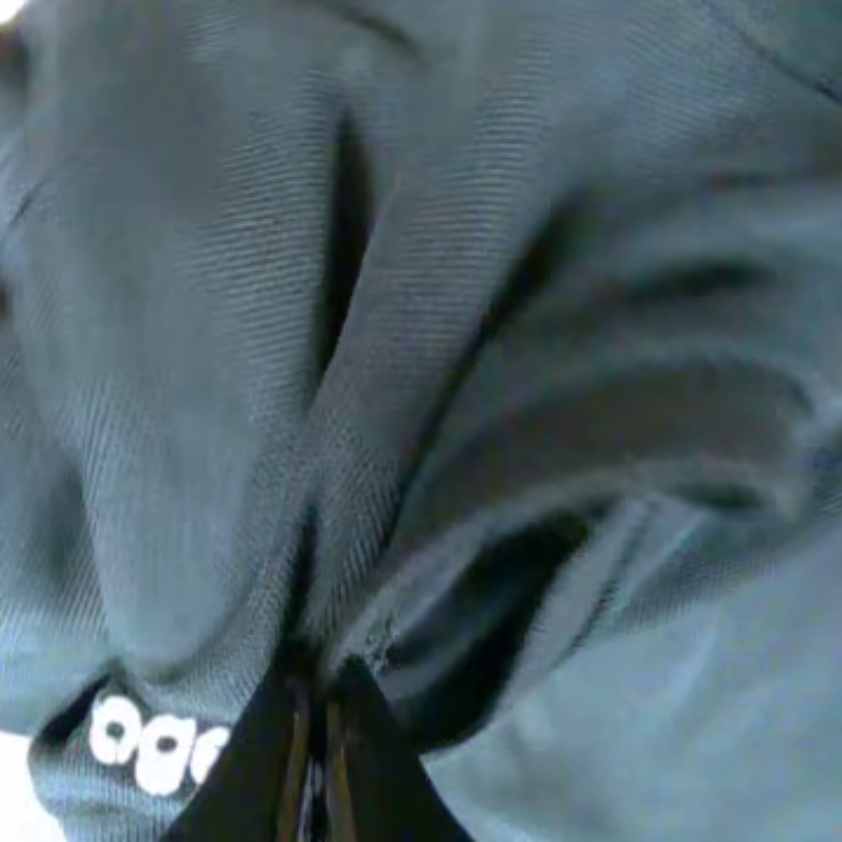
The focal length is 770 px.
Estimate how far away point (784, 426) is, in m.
0.129
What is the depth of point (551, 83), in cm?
11.4
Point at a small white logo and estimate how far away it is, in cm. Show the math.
Pixel: (161, 751)
Edges: (141, 788), (163, 716)
Apparent span = √((163 - 141)² + (788 - 716)²) = 75 px
Physical span ≈ 1.4 cm
Depth = focal length · physical span / apparent span = 770 · 1.4 / 75 = 14.4 cm
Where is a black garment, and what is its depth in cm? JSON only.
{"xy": [410, 321], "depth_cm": 11.9}
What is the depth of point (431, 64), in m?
0.114
